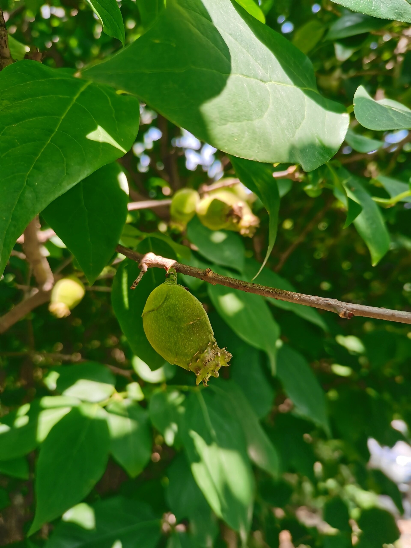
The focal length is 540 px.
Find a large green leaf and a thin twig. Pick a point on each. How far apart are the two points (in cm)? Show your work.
Large green leaf: at (219, 460), depth ≈ 29.5 cm
Thin twig: at (302, 236), depth ≈ 40.5 cm
Gap in the image plane ≈ 14.5 cm
Depth gap = 40.5 − 29.5 = 11.0 cm
Straight-line distance = √(gap in the image plane² + depth gap²) = √(14.5² + 11.0²) = 18.2 cm
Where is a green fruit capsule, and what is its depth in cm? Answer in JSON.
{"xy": [182, 330], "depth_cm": 18.3}
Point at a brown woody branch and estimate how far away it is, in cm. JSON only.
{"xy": [37, 256], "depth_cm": 27.0}
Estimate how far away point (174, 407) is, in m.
0.312
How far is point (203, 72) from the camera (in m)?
0.165
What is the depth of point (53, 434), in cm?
28.4
